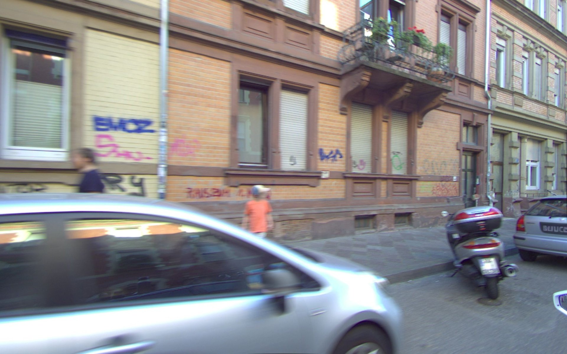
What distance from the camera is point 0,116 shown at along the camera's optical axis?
14.1 ft

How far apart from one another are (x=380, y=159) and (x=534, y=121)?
10264 mm

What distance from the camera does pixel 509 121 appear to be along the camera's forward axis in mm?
12175

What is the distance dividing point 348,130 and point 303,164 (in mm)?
1495

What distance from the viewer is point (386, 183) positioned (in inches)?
326

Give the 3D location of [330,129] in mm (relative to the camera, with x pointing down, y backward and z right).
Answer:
(-1197, -7211, 1123)

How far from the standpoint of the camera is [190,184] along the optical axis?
549 cm

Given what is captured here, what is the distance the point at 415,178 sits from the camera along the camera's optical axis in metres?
8.98

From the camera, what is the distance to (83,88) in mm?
4581

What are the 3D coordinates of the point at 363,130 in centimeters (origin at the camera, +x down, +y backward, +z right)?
(-129, -804, 215)

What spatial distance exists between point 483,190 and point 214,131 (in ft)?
34.4

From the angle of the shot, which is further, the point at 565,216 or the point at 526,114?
the point at 526,114

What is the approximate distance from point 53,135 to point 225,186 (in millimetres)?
2896

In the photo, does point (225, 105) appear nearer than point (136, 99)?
No

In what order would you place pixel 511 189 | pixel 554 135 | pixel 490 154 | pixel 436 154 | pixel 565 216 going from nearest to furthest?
pixel 565 216 < pixel 436 154 < pixel 490 154 < pixel 511 189 < pixel 554 135

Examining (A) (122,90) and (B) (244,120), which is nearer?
(A) (122,90)

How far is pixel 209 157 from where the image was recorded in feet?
18.6

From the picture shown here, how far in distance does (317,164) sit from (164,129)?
3.48 metres

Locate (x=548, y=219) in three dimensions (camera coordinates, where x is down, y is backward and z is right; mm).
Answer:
(741, -5505, 4975)

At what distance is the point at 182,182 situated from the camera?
5404 millimetres

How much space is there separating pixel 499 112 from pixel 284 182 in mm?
10202

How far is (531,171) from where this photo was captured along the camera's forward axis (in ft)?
47.0

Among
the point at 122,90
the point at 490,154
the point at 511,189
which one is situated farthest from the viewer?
the point at 511,189
